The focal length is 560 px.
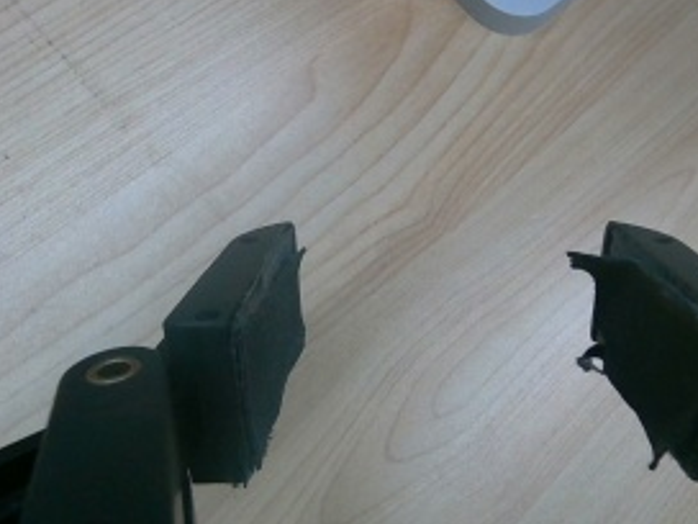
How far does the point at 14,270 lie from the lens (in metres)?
0.19

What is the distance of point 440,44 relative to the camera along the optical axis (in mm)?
227

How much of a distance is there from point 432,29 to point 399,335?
127 mm

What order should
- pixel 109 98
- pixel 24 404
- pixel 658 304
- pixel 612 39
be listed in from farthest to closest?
pixel 612 39, pixel 109 98, pixel 24 404, pixel 658 304

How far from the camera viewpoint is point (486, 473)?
0.19m

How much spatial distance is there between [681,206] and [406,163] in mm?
118

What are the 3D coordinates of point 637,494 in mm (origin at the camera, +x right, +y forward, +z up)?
(105, 189, -85)

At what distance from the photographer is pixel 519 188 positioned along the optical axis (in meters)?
0.21

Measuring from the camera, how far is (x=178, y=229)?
0.20 meters

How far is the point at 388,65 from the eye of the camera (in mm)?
222

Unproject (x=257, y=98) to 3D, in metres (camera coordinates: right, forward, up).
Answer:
(-0.033, 0.213, 0.061)

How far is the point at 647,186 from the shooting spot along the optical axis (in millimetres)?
220

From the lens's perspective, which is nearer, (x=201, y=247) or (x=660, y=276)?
(x=660, y=276)

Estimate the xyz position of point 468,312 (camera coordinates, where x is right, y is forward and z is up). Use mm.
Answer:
(44, 200, -18)

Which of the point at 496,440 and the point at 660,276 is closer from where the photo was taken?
the point at 660,276

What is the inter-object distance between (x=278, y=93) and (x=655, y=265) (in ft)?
0.53

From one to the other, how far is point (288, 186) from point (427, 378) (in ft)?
0.28

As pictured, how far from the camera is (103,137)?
0.20m

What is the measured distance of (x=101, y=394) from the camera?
7.3cm

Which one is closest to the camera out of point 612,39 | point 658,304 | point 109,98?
point 658,304

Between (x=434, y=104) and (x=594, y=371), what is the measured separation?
0.394 ft

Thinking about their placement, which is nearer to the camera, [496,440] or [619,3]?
[496,440]

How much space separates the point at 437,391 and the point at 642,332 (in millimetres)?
111
